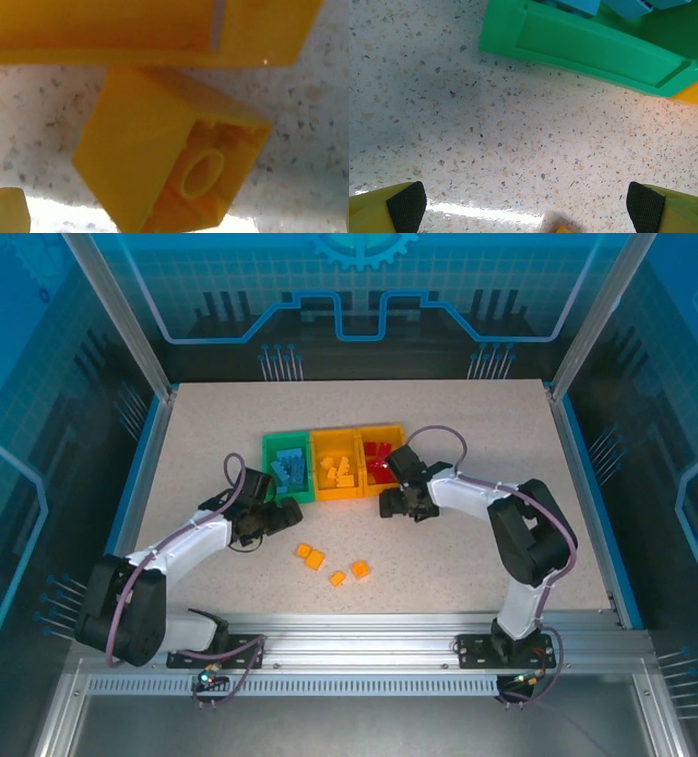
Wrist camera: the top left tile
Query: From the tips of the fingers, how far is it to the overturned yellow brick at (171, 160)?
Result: 2.6 centimeters in a straight line.
